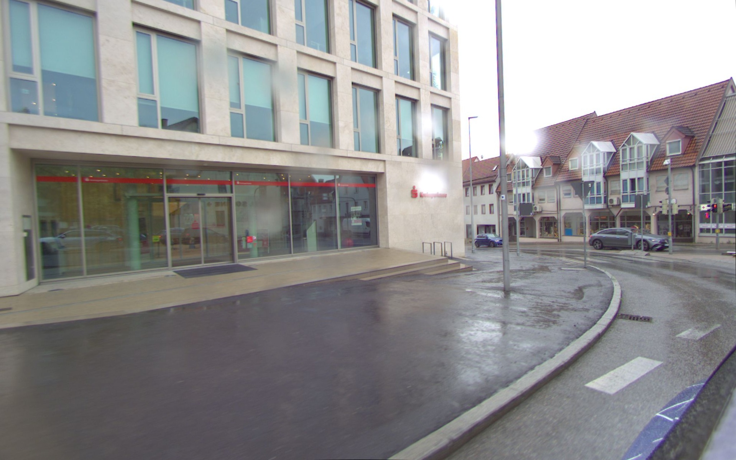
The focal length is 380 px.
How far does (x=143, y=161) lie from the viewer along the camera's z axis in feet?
40.6

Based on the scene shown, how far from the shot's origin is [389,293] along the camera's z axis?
1797 centimetres

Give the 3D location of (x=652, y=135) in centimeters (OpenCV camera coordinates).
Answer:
(2616, -782, 3441)

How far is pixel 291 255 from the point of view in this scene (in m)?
15.4

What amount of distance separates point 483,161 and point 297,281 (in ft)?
178

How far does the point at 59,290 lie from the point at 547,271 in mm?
14231

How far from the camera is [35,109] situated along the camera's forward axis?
9.67m

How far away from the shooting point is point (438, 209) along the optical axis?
805 inches

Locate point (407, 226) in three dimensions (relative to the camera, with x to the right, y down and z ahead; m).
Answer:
(2.19, 0.03, 18.73)

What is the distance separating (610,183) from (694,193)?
7123mm

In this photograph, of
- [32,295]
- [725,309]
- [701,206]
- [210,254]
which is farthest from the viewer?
[701,206]

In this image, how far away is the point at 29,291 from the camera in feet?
31.6

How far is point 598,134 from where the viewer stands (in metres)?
41.7

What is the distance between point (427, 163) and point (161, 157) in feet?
41.4

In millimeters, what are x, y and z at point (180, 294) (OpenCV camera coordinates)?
(-3972, 1453, 8280)

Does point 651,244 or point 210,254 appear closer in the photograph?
point 210,254

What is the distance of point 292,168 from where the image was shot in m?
15.6

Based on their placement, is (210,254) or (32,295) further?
(210,254)

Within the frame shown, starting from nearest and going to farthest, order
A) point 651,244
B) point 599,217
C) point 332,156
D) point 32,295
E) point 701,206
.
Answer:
point 32,295 → point 332,156 → point 651,244 → point 701,206 → point 599,217

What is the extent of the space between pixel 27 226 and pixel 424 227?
15425mm

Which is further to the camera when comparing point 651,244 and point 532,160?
point 532,160

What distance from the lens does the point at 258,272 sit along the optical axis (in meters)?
11.6

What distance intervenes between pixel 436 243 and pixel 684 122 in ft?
96.9
